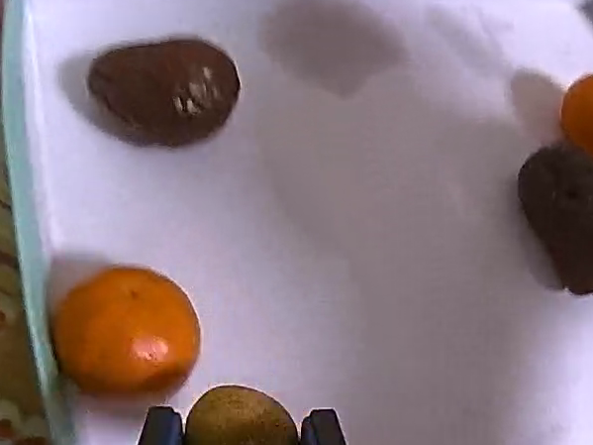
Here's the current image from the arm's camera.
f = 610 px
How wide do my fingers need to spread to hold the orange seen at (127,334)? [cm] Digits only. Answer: 4
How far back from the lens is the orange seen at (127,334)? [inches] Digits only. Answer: 5
